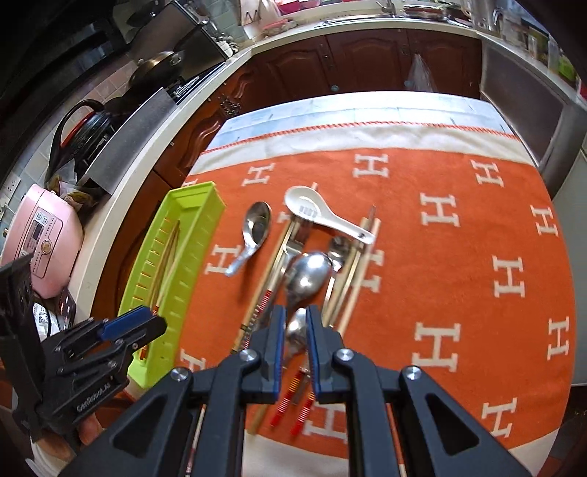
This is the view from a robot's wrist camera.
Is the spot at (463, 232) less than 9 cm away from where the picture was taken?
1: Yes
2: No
2

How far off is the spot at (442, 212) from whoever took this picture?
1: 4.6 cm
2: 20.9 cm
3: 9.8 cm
2

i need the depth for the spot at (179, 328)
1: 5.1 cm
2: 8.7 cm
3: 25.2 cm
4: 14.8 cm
3

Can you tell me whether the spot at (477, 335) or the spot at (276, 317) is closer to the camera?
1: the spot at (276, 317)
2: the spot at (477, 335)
1

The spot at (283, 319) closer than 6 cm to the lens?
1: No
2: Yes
1

